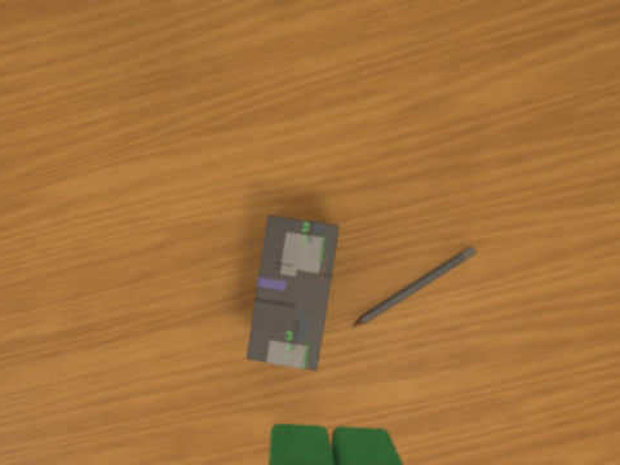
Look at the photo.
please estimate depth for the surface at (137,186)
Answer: 0.357 meters
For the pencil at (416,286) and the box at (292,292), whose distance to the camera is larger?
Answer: the pencil
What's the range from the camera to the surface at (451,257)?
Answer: 0.364 meters
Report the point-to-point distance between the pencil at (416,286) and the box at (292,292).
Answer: 0.116 meters
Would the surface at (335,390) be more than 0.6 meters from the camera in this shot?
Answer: nope
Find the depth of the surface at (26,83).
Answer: 0.352 meters
